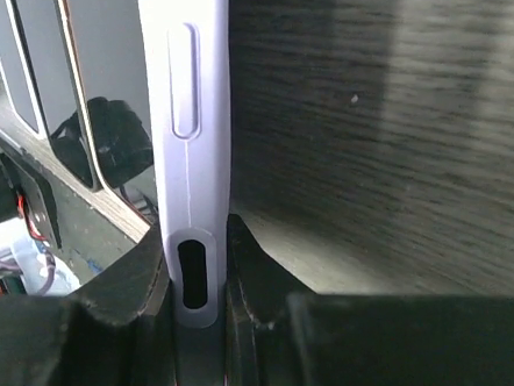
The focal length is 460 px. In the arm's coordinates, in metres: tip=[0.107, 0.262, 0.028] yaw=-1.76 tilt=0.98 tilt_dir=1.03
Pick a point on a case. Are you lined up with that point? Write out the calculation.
Case: at (192, 65)
Where the gripper would land if lowered vertically: (233, 209)
Offset right in the picture: about 0.035 m, after correcting for the viewing angle (in raw pixels, the point is left of the landing spot)
Offset up in the picture: about 0.071 m
Picture right, in the arm's axes = (cos(yaw), sin(yaw)) = (cos(-1.76), sin(-1.76)) = (-0.188, -0.982)
Picture up, in the arm's axes = (-sin(yaw), cos(yaw)) = (0.982, -0.188)
Move = offset right * picture right + offset up * picture up = 0.035 * (-0.188, -0.982) + 0.071 * (0.982, -0.188) = (0.063, -0.048) m
New position = tip + move = (0.107, 0.262) + (0.063, -0.048) = (0.170, 0.214) m
Length of the move = sqrt(0.063^2 + (-0.048)^2) = 0.079 m
Lined up (within 0.02 m)? 0.079 >= 0.02, so no
